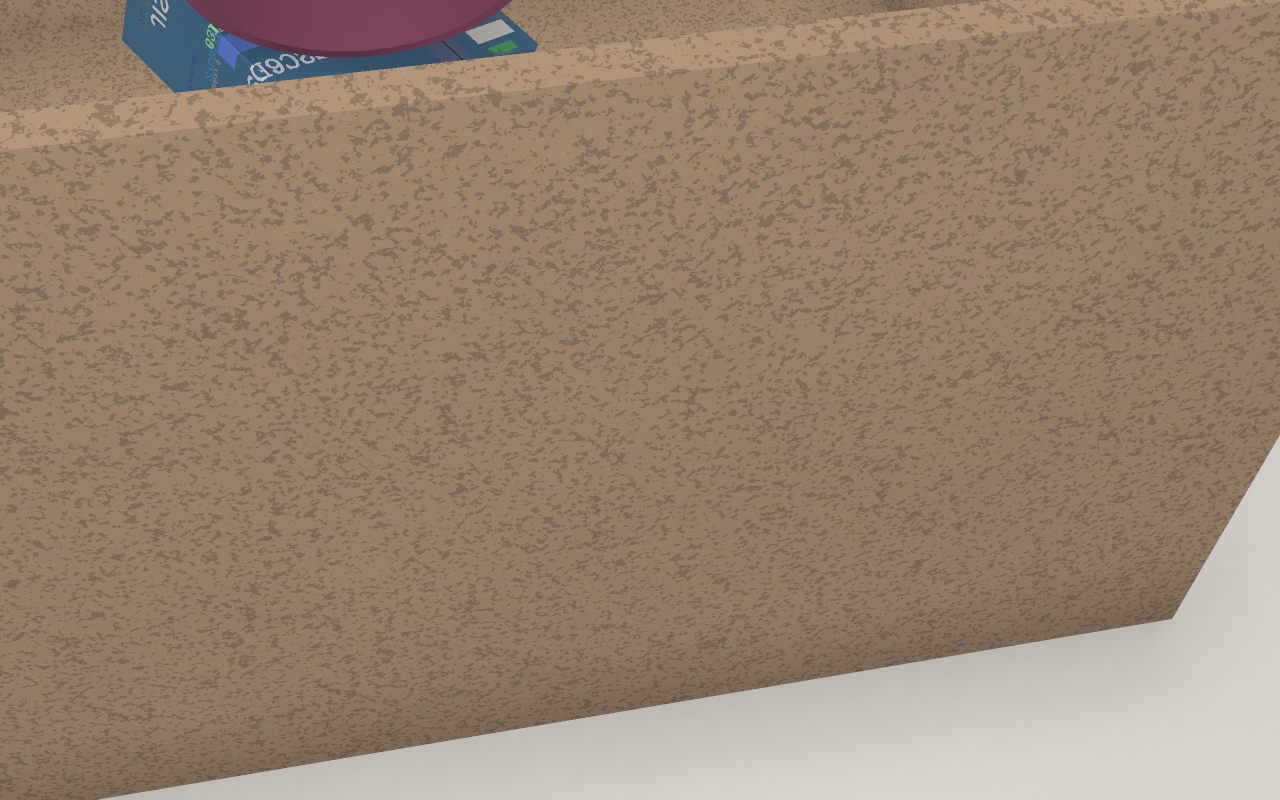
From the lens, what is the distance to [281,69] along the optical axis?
0.42 m

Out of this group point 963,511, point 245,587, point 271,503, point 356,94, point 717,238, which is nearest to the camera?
point 356,94

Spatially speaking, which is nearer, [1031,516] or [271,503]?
[271,503]

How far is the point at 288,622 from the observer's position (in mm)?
357

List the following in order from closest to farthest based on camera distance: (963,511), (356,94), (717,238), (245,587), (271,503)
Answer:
(356,94) < (717,238) < (271,503) < (245,587) < (963,511)

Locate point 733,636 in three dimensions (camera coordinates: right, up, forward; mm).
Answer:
(23, -59, 403)

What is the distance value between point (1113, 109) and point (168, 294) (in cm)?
16.1

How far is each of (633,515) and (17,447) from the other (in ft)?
0.41

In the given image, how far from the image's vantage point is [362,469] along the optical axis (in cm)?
31.6

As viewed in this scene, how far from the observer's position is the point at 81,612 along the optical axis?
33.7cm

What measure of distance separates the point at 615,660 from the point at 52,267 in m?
0.19

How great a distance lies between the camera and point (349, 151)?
249mm

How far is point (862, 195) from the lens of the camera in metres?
0.28

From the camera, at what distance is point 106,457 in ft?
0.98

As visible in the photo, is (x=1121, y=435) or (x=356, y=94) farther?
(x=1121, y=435)

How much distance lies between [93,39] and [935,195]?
38.6cm

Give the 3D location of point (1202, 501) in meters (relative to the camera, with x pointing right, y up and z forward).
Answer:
(0.136, -0.025, 0.394)

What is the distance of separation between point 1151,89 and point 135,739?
0.27m

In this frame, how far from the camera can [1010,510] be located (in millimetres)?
379

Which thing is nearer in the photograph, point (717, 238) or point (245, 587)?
point (717, 238)

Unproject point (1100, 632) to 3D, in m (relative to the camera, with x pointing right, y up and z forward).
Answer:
(0.125, -0.063, 0.442)

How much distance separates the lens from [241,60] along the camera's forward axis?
0.41 metres

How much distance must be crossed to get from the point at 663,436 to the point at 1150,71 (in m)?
0.12
